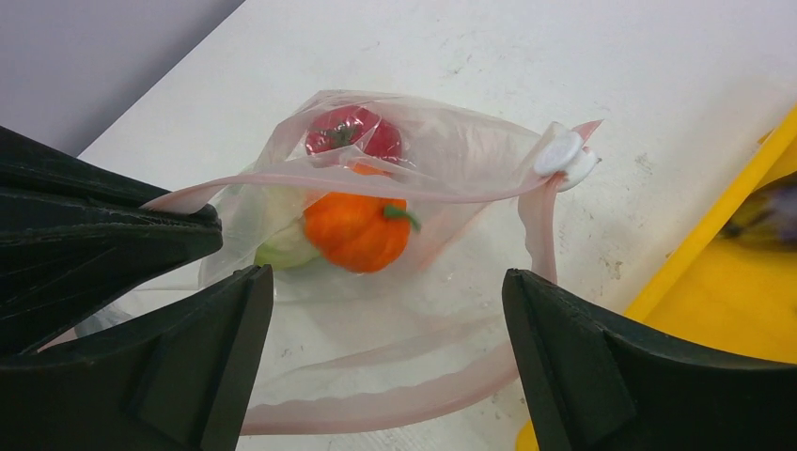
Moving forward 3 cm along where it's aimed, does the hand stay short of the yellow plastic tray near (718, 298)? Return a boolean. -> true
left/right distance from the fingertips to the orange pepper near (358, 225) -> left: 2.2 cm
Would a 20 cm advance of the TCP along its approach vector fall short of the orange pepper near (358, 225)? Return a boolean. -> false
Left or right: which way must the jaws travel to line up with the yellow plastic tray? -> right
